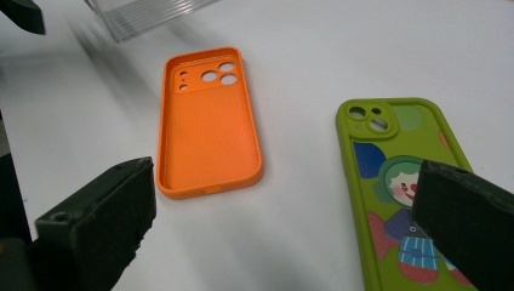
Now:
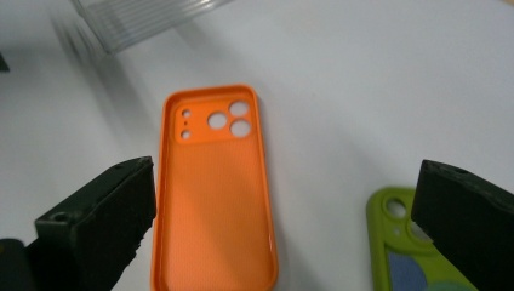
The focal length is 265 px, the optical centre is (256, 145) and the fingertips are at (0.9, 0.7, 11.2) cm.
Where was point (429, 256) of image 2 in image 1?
[388, 140]
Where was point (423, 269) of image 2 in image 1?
[382, 150]
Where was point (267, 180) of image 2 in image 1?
[251, 109]
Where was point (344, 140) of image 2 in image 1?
[316, 79]
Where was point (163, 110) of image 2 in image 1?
[164, 71]
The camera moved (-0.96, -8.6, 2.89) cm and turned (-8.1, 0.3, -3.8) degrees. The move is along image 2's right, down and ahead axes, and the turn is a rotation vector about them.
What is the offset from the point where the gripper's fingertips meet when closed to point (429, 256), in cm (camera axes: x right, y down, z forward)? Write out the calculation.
Match in image 1: (388, 140)
Lens distortion: small
Without the rotation = (388, 140) rotated by (8.1, -0.3, 3.8) degrees = (389, 111)
Disparity in y = 111 − 256 = -145 px
Pixels from centre = 111 − 145 = -34 px
Depth = (focal length × move down − pixels from centre × move ahead) ÷ disparity = (265 × (-8.6) − (-34) × 2.89) ÷ (-145) = (-2279 − (-98.26)) ÷ (-145) = -2180.74 ÷ (-145) = 15.0 cm
Right of the camera ≈ 9.9 cm
Down from the camera ≈ 6.4 cm
Offset = (right, down, depth) − fingertips = (9.9, 6.4, 15.0) − (0.9, 0.7, 11.2) = (9.0, 5.7, 3.8) cm
Would the fingertips close on that exact spot? no
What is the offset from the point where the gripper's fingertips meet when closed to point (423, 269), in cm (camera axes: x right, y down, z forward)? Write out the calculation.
Match in image 1: (382, 150)
Lens distortion: small
Without the rotation = (382, 150) rotated by (8.1, -0.3, 3.8) degrees = (382, 121)
Disparity in y = 121 − 269 = -148 px
Pixels from centre = 121 − 145 = -24 px
Depth = (focal length × move down − pixels from centre × move ahead) ÷ disparity = (265 × (-8.6) − (-24) × 2.89) ÷ (-148) = (-2279 − (-69.36)) ÷ (-148) = -2209.64 ÷ (-148) = 14.9 cm
Right of the camera ≈ 9.5 cm
Down from the camera ≈ 7.1 cm
Offset = (right, down, depth) − fingertips = (9.5, 7.1, 14.9) − (0.9, 0.7, 11.2) = (8.6, 6.4, 3.7) cm
Would the fingertips close on that exact spot? no
